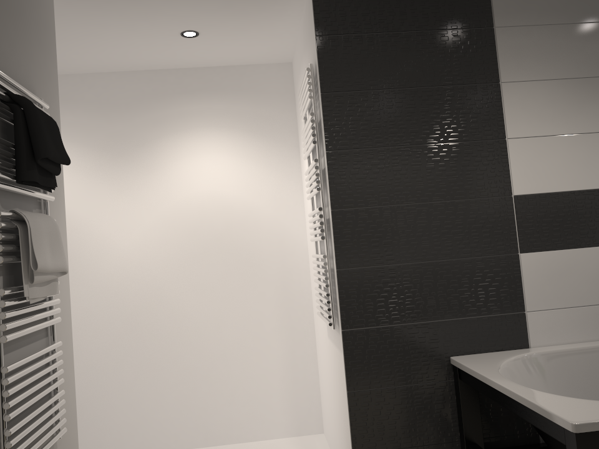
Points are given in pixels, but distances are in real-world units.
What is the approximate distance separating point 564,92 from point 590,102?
0.14 meters

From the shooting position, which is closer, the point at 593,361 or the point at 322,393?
the point at 593,361

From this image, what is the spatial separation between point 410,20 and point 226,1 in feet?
3.08

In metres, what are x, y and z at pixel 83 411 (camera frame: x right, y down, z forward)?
(-1.39, 1.20, 3.60)

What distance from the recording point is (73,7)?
8.95 ft

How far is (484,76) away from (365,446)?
1845 millimetres

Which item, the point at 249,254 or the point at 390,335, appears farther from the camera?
the point at 249,254

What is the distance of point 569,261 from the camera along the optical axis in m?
2.68

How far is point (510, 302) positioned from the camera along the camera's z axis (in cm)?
265

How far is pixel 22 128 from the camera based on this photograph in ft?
5.84

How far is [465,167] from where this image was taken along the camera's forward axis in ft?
8.72

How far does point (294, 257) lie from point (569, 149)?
1823 millimetres

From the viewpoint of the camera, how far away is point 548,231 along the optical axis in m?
2.68

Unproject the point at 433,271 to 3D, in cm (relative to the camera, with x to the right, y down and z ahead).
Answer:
(64, 22, 262)

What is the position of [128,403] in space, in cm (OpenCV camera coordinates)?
(-111, 116, 362)

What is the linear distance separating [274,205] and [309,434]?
1.54 metres

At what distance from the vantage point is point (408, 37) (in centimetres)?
266

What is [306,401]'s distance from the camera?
3724 mm

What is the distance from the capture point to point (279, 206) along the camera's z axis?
3768 mm

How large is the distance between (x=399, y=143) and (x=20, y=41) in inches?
64.9

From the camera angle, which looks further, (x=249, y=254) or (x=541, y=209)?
(x=249, y=254)
